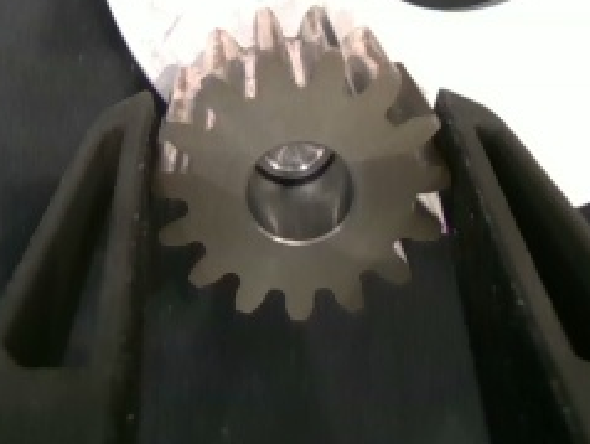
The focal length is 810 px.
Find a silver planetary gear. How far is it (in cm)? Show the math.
Pixel: (301, 164)
Edge pixels: (295, 36), (308, 316)
Size in pixels = √((308 − 295)² + (316 − 36)²) = 280 px
Real size ≈ 4.1 cm
Depth = focal length × real size ÷ size in pixels = 810 × 4.1 ÷ 280 = 11.9 cm
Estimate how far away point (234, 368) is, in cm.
17.5
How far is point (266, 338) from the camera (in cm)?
17.3
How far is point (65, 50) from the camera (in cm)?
15.9
